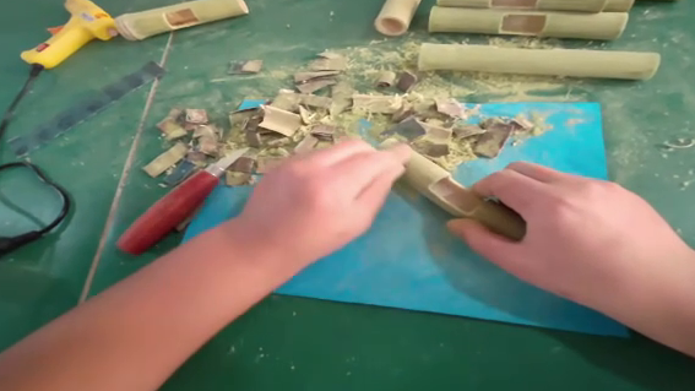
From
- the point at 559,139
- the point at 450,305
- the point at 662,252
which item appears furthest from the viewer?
the point at 559,139

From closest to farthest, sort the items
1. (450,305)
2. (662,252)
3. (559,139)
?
(662,252), (450,305), (559,139)

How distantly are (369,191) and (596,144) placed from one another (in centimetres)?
17.3

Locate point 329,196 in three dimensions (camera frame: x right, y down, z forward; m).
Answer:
(-0.009, 0.001, 0.222)

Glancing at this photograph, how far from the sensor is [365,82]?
1.118 feet

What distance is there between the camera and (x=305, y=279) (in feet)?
0.933

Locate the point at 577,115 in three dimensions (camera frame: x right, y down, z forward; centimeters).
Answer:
(17.3, -8.0, 28.7)

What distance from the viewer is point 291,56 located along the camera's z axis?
1.235ft

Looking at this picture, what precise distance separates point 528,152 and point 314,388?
0.251m

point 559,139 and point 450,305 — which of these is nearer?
point 450,305

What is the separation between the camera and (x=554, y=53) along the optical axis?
28.7 centimetres

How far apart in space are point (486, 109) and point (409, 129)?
0.065 meters

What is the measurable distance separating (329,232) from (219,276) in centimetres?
7.1

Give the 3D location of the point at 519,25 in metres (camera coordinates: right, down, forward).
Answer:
(0.152, -0.198, 0.328)

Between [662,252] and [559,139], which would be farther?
[559,139]

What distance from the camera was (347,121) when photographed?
1.069ft

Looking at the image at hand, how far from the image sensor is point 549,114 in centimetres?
29.3

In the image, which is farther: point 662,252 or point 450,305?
point 450,305

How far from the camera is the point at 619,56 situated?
274 mm

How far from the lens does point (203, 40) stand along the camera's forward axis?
41.0cm

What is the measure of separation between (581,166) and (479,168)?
6.9cm

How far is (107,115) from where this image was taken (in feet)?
1.289

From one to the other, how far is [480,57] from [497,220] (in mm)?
177
